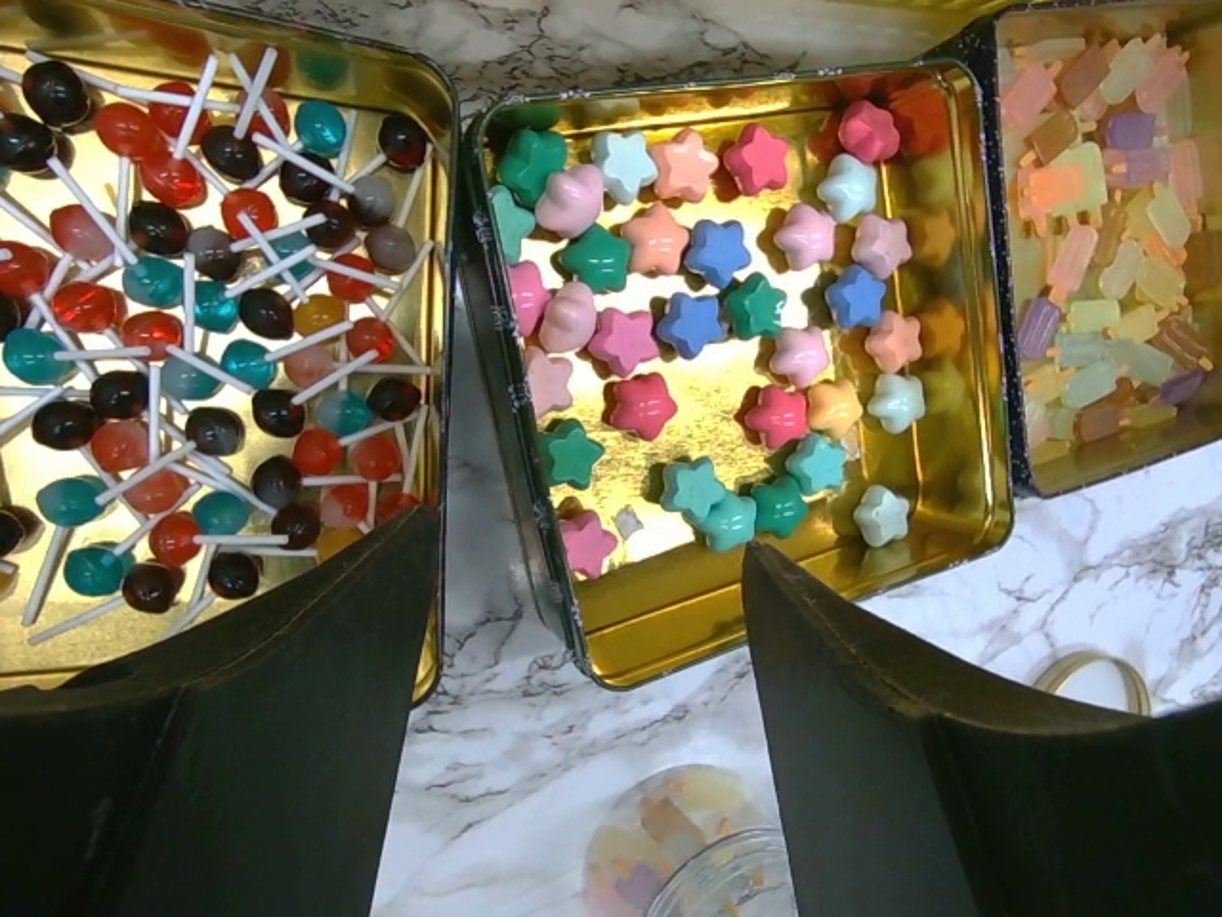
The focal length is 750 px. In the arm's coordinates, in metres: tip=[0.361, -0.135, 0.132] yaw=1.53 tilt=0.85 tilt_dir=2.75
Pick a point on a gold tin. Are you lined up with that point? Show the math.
Gold tin: at (146, 46)
Spot straight below the gripper: (475, 495)
Gap right in the image ≈ -0.086 m
Gap up in the image ≈ 0.122 m
Image right, in the arm's axes = (cos(yaw), sin(yaw)) = (cos(1.53), sin(1.53)) = (0.041, 0.999)
Image up, in the arm's axes = (-sin(yaw), cos(yaw)) = (-0.999, 0.041)
Move = gap right · image right + gap up · image up = -0.086 · (0.041, 0.999) + 0.122 · (-0.999, 0.041) = (-0.125, -0.081) m
New position = tip + move = (0.361, -0.135) + (-0.125, -0.081) = (0.236, -0.216) m
Distance to move = √((-0.125)² + (-0.081)²) = 0.149 m
Lined up (within 0.02 m)? 0.149 ≥ 0.02, so no
